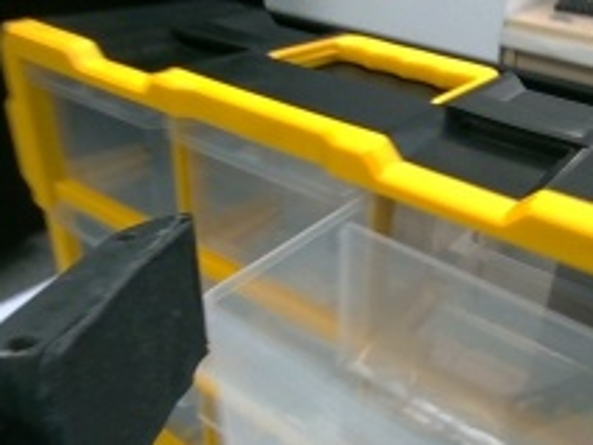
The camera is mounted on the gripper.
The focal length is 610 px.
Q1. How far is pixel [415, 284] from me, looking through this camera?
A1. 218 millimeters.

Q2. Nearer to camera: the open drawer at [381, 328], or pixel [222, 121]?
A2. The open drawer at [381, 328].

